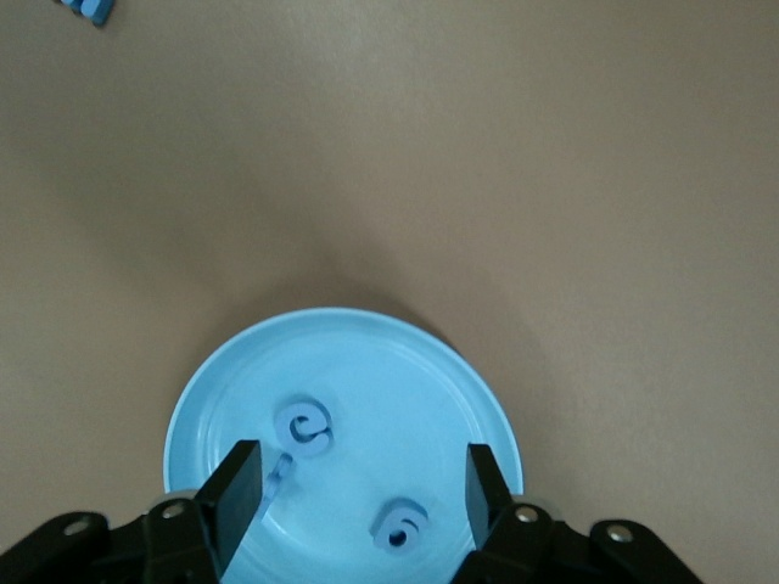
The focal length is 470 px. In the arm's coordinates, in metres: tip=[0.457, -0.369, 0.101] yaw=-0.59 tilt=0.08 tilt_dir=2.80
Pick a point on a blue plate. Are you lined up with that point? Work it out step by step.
Blue plate: at (407, 404)
Spot straight below the gripper: (388, 388)
Offset right in the picture ≈ 0.011 m
Offset up in the picture ≈ -0.009 m
Picture right, in the arm's axes = (cos(yaw), sin(yaw)) = (cos(-0.59), sin(-0.59)) = (0.831, -0.556)
Picture up, in the arm's axes = (-sin(yaw), cos(yaw)) = (0.556, 0.831)
Move = offset right × picture right + offset up × picture up = 0.011 × (0.831, -0.556) + (-0.009) × (0.556, 0.831) = (0.004, -0.014) m
Goal = tip + move = (0.457, -0.369) + (0.004, -0.014) = (0.461, -0.383) m
Distance to move = √(0.004² + (-0.014)²) = 0.015 m
Lined up (within 0.02 m)? 0.015 < 0.02, so yes
